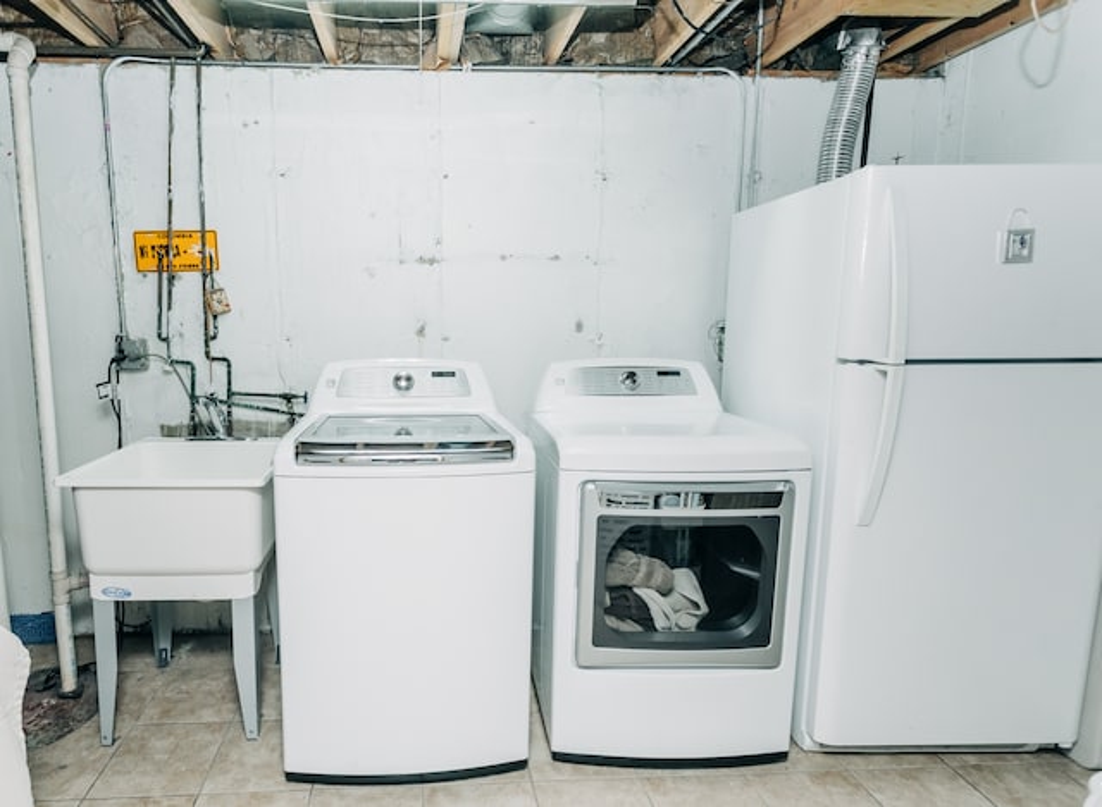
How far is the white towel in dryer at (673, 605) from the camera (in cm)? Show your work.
Endpoints: (671, 571), (696, 627)
Actual size ≈ 18.1 cm
Size in pixels = sqrt((696 - 671)^2 + (627 - 571)^2) = 61 px
Focal length ≈ 690 px
Distance from the camera = focal length * actual size / size in pixels = 690 * 18.1 / 61 = 204.7 cm
